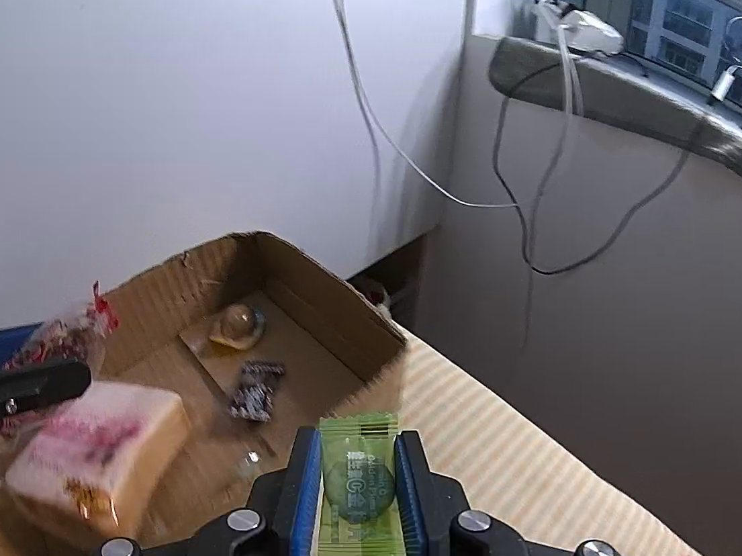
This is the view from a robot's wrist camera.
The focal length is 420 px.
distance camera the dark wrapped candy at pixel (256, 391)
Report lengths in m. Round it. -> Estimated at 0.25 meters.
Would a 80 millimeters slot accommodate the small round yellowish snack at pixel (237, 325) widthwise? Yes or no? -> Yes
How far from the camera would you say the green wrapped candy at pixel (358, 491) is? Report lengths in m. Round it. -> Around 0.11 meters.
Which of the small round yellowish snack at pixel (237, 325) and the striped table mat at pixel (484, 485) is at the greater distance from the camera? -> The small round yellowish snack is more distant.
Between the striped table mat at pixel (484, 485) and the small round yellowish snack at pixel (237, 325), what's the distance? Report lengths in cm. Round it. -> ~20 centimeters
